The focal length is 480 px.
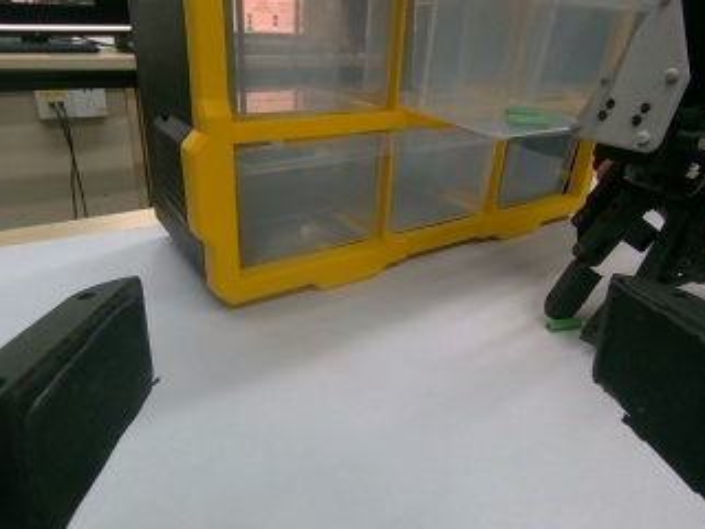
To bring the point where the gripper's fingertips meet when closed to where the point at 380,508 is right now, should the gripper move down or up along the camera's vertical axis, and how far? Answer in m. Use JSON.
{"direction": "down", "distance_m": 0.090}

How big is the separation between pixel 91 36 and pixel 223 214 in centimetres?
133.7

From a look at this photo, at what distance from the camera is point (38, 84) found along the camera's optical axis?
110.4cm

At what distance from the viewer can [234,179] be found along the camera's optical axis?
0.27 m

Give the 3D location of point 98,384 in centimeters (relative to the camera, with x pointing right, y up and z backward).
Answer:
(-4.0, -1.9, -7.2)

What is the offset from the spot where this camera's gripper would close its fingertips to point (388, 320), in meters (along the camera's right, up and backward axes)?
(0.020, -0.029, -0.200)

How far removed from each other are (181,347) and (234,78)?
6.14 inches

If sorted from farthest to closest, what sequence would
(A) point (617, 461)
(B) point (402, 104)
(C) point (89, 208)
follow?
(C) point (89, 208) > (B) point (402, 104) > (A) point (617, 461)

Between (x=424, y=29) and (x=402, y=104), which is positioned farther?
(x=402, y=104)

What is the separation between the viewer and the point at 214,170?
0.26 meters

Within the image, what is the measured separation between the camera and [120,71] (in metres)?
1.17

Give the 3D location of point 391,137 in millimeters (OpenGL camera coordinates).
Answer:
(25, 85, -325)

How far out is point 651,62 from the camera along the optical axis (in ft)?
0.83

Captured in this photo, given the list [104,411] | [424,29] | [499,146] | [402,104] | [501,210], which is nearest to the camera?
[104,411]

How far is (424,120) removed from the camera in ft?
1.08

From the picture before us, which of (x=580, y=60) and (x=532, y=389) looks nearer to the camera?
(x=532, y=389)

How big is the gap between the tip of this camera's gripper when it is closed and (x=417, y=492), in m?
0.12

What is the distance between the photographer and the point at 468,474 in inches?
8.23

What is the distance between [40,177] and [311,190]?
3.981 ft

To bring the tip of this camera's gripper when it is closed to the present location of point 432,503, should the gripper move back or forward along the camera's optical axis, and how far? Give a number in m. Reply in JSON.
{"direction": "forward", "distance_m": 0.080}

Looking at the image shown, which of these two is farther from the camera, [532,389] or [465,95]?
[465,95]

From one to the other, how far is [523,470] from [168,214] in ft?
0.92

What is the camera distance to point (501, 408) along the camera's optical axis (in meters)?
0.25

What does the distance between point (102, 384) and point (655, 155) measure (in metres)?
0.30

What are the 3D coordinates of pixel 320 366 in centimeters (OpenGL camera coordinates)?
(-1.8, -5.8, -26.8)

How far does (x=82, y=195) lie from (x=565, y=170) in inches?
49.47

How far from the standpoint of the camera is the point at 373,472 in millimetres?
206
